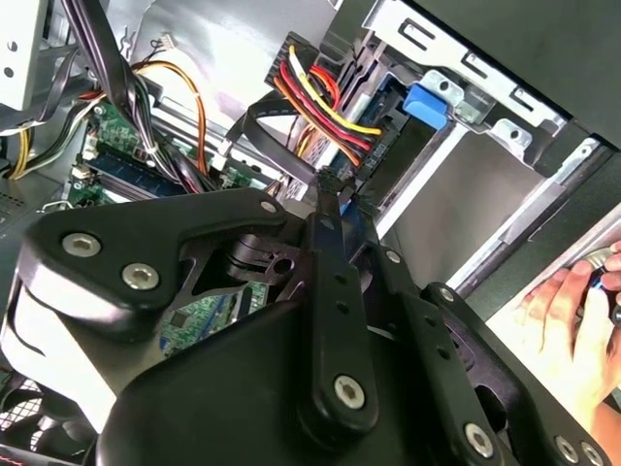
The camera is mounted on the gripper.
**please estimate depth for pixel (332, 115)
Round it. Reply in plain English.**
It's 0.15 meters away.

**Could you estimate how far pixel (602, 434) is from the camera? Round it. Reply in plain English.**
It's roughly 0.45 meters from the lens.

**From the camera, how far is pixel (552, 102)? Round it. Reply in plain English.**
About 0.13 meters.

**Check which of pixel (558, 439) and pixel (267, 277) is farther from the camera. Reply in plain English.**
Pixel (267, 277).

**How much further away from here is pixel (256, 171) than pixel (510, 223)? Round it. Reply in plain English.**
About 0.16 meters further away.

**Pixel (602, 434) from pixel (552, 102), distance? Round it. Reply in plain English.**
approx 0.49 meters

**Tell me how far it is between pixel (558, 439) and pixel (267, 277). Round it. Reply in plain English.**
Looks like 0.08 meters.

